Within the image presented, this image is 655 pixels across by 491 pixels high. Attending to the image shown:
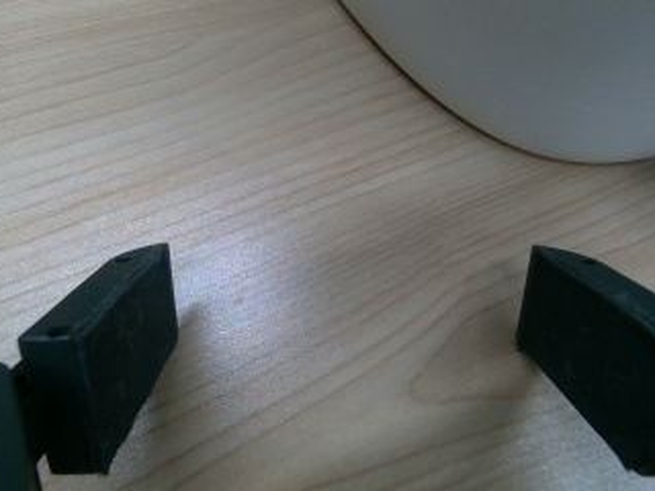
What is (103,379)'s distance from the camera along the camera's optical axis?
0.062 m

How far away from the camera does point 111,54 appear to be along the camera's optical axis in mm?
144

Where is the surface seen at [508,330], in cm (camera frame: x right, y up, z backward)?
(4.3, -2.0, -10.8)

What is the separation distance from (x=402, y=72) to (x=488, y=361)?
0.313ft

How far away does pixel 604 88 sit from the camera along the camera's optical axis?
0.107 meters

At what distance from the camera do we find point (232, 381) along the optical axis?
9.7 centimetres

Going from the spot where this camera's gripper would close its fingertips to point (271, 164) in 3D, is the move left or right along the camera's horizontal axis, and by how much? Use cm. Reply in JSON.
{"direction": "left", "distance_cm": 2.0}

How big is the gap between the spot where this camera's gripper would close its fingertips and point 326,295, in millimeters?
8

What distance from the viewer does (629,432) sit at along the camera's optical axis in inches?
2.67

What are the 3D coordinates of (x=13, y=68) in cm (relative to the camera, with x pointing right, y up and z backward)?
(-10.2, 5.8, -13.9)

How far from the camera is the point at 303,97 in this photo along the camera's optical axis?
0.459 ft

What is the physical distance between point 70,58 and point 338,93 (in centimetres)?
8.9

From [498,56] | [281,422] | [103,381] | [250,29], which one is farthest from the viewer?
[250,29]

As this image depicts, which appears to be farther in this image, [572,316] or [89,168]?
[89,168]

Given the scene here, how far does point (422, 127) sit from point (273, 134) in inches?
1.79

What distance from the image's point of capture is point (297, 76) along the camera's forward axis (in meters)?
0.144

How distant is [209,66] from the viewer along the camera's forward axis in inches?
5.66

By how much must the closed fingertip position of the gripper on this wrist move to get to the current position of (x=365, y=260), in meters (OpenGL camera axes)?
(0.006, 0.004, 0.000)

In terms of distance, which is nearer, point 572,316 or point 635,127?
point 572,316

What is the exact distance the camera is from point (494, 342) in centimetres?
10.6

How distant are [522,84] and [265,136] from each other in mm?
71

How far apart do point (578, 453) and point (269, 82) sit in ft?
0.421

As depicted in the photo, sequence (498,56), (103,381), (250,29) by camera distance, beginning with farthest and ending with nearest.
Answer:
1. (250,29)
2. (498,56)
3. (103,381)

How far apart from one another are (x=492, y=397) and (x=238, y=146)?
0.306 feet

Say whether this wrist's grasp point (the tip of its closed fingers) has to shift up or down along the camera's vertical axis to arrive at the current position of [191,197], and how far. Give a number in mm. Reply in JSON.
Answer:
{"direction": "up", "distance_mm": 21}

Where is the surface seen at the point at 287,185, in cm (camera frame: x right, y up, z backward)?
(-1.1, 1.7, -12.4)
